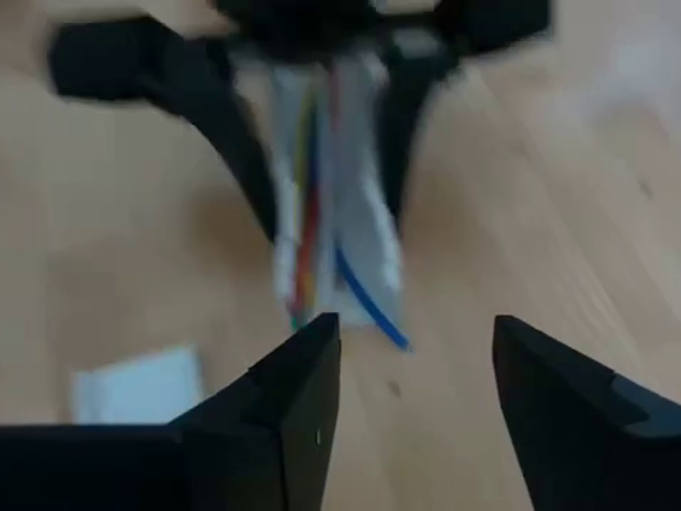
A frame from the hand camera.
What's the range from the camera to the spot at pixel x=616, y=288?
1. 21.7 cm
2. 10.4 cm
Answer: 1.
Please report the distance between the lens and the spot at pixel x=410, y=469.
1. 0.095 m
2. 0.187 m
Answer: 2.
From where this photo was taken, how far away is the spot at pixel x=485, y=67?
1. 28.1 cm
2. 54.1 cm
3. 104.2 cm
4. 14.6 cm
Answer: 1.
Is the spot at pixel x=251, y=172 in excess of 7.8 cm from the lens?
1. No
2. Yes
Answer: 2.
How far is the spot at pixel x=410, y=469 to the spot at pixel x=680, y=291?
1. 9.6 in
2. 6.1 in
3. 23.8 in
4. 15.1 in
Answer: 2.
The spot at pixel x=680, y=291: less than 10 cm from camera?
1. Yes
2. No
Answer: 2.
